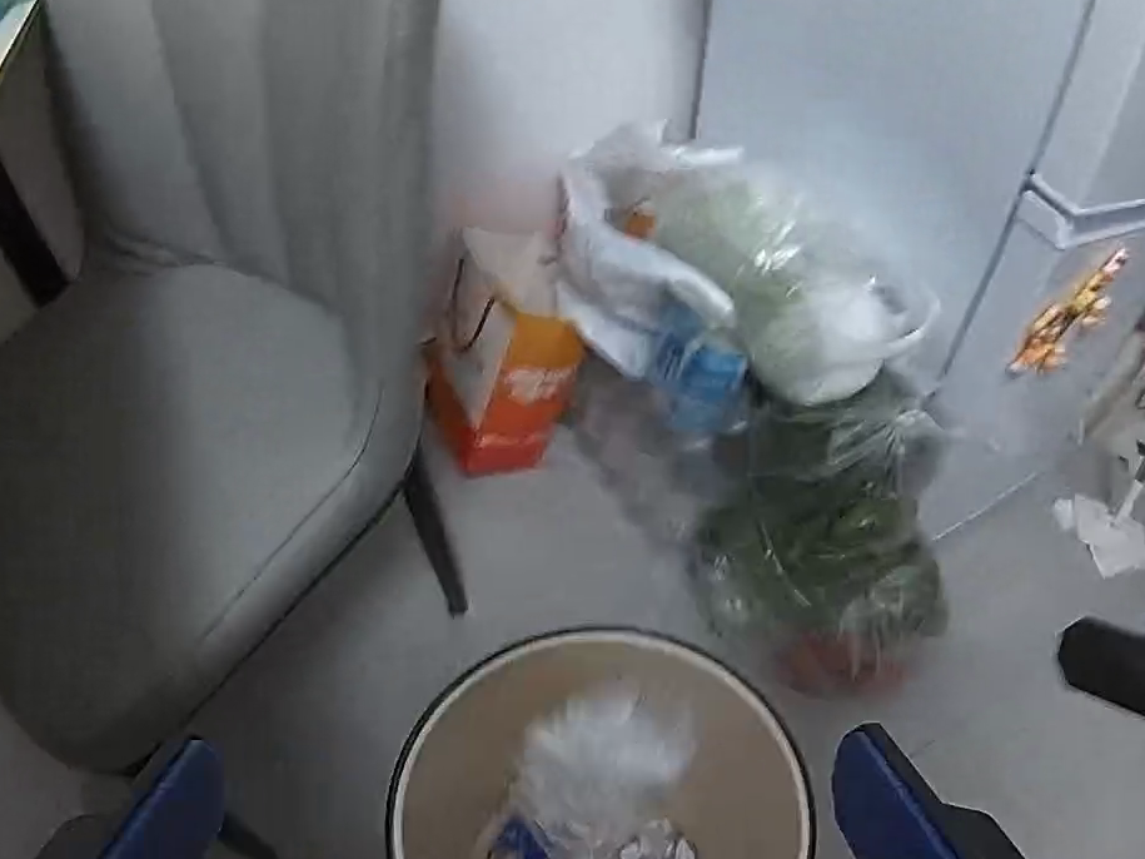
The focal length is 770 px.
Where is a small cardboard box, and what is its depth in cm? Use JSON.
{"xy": [507, 353], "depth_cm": 88.7}
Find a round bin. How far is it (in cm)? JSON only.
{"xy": [743, 812], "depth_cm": 48.1}
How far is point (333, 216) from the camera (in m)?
0.50
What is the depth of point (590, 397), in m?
1.03
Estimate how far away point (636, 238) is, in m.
0.80
